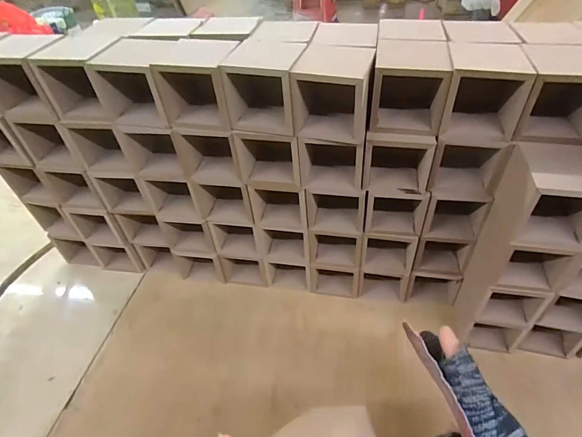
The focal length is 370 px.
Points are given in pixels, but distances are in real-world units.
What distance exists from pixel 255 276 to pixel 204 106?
238 millimetres

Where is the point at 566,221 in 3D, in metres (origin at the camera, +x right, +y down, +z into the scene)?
(0.235, 0.002, 0.297)

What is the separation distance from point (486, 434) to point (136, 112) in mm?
409

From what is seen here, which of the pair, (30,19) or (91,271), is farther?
(30,19)

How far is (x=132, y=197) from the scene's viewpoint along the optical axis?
0.478 meters

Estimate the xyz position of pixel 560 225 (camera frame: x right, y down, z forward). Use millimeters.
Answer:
(232, 6, 299)

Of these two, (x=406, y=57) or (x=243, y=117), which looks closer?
(x=406, y=57)

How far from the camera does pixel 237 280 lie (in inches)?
20.35

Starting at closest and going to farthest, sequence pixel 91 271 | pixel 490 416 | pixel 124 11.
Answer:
1. pixel 490 416
2. pixel 91 271
3. pixel 124 11

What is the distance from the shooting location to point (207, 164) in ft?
1.357

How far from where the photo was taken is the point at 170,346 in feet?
1.514

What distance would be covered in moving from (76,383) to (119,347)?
0.054m

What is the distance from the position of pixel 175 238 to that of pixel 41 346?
0.668 feet

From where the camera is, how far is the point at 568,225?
0.296 meters

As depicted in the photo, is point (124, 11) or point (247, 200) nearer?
point (247, 200)

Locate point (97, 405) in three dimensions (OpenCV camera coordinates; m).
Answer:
(-0.210, 0.204, 0.426)

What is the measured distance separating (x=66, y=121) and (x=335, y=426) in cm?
37.8

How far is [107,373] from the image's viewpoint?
1.476 ft

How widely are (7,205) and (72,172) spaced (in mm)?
301

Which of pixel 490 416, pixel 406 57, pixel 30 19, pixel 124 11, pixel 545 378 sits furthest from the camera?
pixel 124 11

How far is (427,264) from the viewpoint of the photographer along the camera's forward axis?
1.444ft

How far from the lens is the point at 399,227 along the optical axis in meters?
0.401

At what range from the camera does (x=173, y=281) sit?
53.1cm
